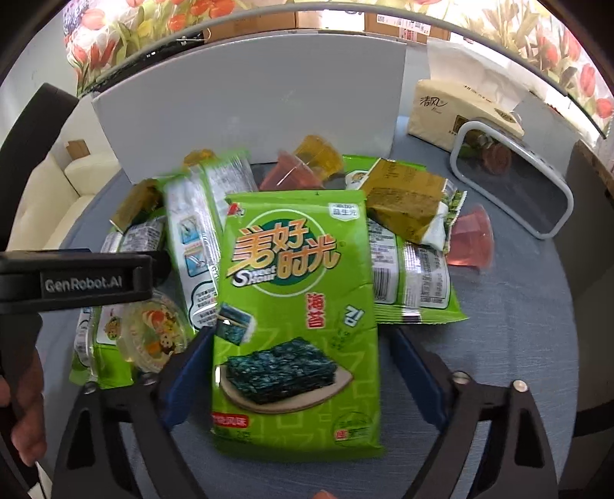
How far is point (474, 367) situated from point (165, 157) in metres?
0.30

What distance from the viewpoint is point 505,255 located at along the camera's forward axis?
13.9 cm

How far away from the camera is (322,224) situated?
0.11 m

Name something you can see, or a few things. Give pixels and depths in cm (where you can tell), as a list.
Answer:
- black-fronted tray [518, 184]
- front-up seaweed packet [296, 326]: 9.1 cm

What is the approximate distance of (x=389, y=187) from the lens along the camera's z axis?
13.6cm

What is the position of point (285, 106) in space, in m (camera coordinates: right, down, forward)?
(-0.015, -0.128, 0.160)

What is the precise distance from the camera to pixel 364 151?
0.639 feet

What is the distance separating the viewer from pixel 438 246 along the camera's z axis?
11.5 centimetres

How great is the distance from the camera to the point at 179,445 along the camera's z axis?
83 millimetres

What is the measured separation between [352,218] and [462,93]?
0.749ft

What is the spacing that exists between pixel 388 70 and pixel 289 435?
0.23 metres

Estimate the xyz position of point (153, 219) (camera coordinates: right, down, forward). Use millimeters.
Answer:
(-118, -36, 156)

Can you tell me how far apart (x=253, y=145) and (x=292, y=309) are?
164 millimetres

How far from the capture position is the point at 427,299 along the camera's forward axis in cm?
11.2

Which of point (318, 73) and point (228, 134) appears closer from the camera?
point (318, 73)

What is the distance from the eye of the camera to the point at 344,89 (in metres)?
0.15

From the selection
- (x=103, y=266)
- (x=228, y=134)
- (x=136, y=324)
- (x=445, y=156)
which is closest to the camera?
(x=103, y=266)
